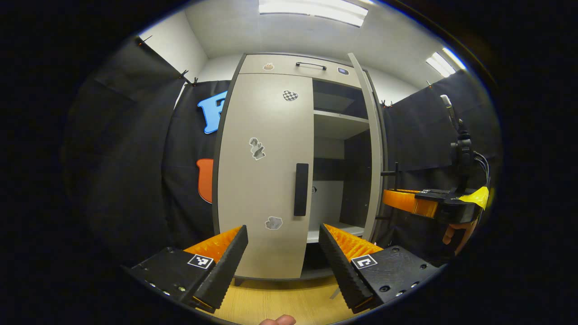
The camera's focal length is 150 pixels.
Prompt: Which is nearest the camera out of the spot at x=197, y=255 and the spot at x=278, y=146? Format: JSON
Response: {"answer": "spot at x=197, y=255"}

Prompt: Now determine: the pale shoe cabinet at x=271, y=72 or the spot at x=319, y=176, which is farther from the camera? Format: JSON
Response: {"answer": "spot at x=319, y=176"}

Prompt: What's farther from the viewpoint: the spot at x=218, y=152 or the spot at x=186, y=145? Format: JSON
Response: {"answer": "spot at x=186, y=145"}

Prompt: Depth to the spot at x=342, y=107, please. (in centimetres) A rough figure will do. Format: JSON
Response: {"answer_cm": 63}

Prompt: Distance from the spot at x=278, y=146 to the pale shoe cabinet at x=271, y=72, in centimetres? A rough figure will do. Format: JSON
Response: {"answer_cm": 30}

